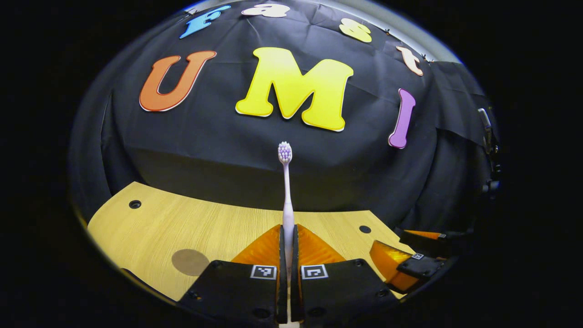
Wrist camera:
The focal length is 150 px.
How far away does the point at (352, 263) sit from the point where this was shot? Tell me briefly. About 65 mm from the camera.
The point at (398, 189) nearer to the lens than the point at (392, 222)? Yes.
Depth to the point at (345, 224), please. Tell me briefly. Roughly 490 mm from the viewpoint.
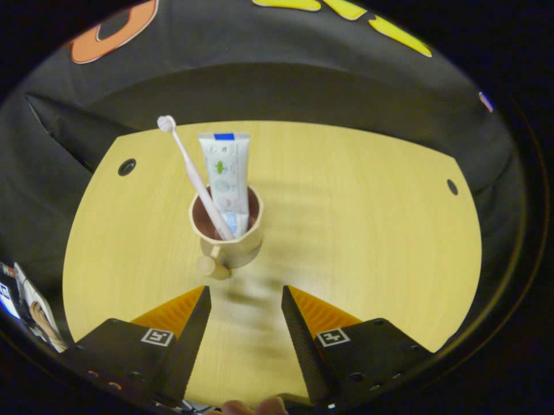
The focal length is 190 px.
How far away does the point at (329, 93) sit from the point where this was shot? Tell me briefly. About 347 mm from the camera.
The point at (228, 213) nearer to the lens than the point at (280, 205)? Yes.
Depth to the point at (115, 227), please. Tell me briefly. Roughly 256 mm from the viewpoint.
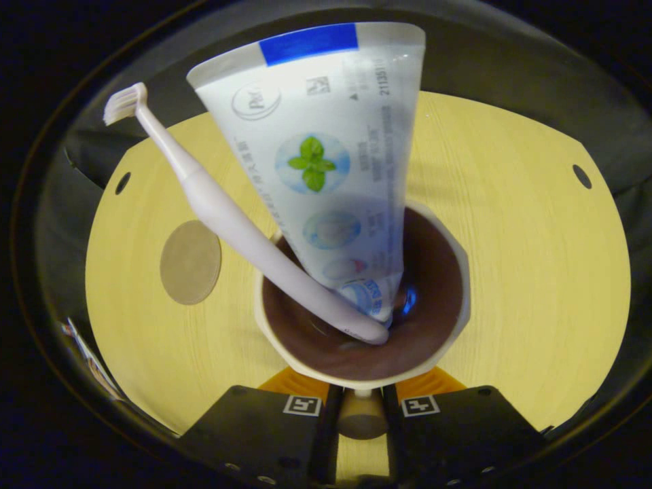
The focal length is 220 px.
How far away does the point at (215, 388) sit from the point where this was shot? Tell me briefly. About 150 mm from the camera.
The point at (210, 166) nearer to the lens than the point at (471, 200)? No.
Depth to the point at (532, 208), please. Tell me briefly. Roughly 172 mm from the viewpoint.
